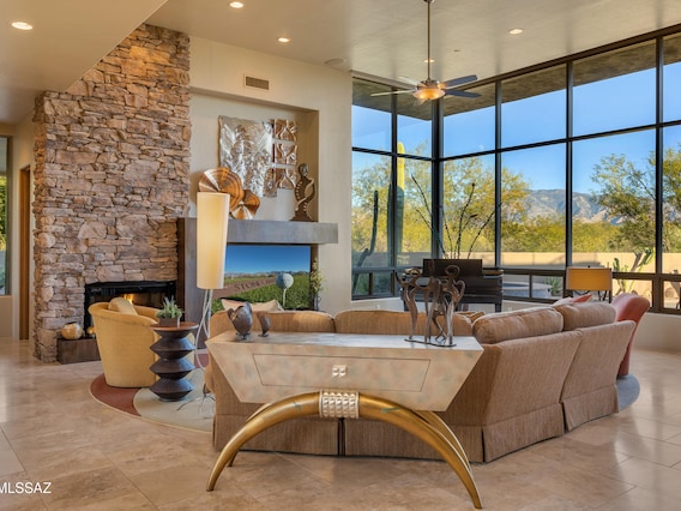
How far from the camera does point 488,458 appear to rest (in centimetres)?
335

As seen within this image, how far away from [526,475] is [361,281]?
20.9 feet

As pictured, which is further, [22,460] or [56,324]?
[56,324]

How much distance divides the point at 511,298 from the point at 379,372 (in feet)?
22.3

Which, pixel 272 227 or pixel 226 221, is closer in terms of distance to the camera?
pixel 226 221

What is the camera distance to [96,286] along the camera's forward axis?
21.4 feet

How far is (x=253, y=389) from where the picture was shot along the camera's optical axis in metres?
2.98

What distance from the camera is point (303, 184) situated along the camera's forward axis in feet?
27.7

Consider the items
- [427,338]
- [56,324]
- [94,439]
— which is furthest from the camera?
[56,324]

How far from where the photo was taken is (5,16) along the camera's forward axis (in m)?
4.10

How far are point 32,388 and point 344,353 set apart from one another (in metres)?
3.60

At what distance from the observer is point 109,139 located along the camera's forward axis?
21.5ft

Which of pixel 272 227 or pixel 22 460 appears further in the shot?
pixel 272 227

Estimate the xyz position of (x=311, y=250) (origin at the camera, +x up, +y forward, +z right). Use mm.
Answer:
(81, 8557, -441)

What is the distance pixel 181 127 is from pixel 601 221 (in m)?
5.87

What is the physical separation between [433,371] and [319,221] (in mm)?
5911

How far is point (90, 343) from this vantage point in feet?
20.6

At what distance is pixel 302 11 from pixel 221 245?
3390mm

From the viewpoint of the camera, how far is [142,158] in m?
6.78

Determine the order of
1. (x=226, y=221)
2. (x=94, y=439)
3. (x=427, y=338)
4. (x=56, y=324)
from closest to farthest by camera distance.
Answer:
(x=427, y=338), (x=94, y=439), (x=226, y=221), (x=56, y=324)

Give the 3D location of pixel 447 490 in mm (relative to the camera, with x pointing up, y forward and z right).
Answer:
(-1213, 2968, 555)

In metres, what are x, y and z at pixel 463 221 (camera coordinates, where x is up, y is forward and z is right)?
(0.59, 9.96, 2.13)

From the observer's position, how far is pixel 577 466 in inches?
130
